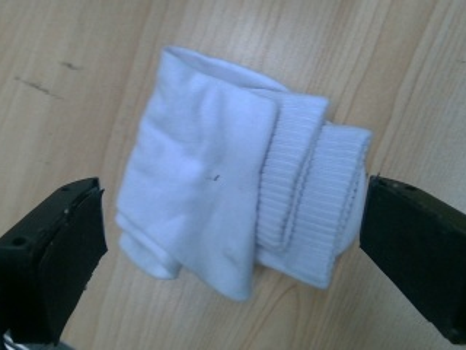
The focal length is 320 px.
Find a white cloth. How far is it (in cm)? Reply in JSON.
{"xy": [242, 193], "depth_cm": 14.3}
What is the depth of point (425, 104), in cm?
14.6
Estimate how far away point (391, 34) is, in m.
0.148
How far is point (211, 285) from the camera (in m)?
0.150
